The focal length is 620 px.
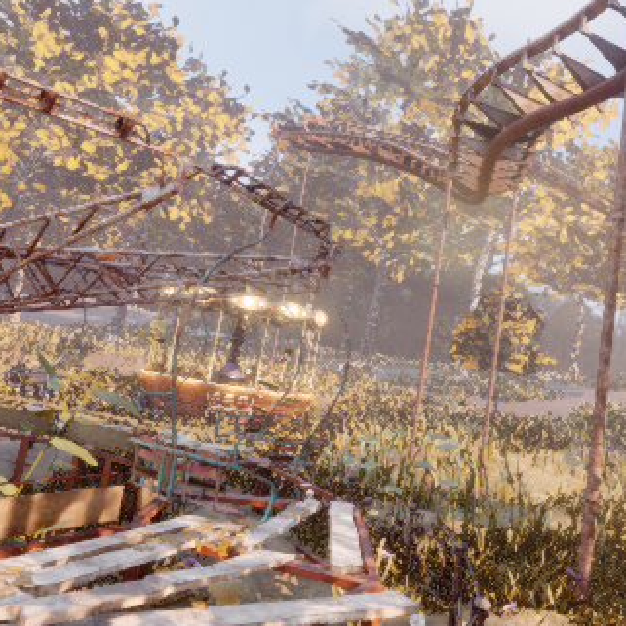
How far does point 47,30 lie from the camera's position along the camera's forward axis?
157ft

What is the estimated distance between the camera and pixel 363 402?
114ft

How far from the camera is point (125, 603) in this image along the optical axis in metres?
4.30

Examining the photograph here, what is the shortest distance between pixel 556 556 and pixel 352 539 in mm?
6335

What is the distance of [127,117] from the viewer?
171 inches

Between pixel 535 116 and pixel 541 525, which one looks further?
pixel 541 525

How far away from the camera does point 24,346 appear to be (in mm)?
43782

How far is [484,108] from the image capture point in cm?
1388

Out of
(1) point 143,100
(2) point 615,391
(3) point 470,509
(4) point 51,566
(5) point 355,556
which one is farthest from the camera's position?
(1) point 143,100

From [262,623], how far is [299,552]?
5827 millimetres

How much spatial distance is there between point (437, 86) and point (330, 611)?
6542 centimetres

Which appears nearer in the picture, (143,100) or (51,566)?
(51,566)

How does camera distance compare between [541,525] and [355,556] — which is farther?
[541,525]

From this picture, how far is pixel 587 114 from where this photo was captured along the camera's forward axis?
61.6 metres

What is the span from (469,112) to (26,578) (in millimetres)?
57773

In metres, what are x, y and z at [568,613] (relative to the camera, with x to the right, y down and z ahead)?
(3.22, 3.69, 7.75)

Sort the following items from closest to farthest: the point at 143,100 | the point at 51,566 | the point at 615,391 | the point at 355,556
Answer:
the point at 51,566 < the point at 355,556 < the point at 615,391 < the point at 143,100

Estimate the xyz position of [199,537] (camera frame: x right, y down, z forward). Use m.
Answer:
(-1.07, 2.17, 6.42)

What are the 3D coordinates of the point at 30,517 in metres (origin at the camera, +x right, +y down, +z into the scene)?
(-2.41, 1.74, 5.79)

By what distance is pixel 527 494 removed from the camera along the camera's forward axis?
16648 mm

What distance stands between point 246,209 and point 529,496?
60.6 m

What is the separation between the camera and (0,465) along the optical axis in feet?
43.8

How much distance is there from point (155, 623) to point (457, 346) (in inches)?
1299
